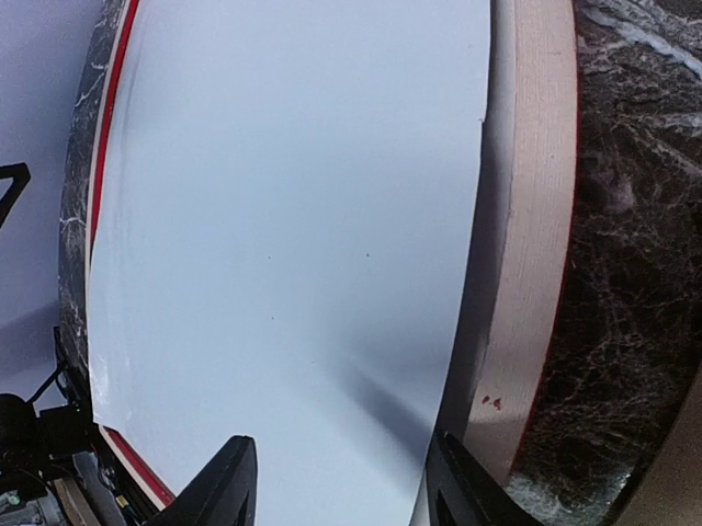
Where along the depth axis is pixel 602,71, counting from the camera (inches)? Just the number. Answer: 3.1
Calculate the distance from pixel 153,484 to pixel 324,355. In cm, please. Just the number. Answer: 22.3
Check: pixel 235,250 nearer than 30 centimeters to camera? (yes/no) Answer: yes
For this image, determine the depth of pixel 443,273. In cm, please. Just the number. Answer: 10.7
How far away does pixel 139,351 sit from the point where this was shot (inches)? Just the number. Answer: 9.3
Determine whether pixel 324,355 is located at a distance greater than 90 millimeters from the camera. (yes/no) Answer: yes
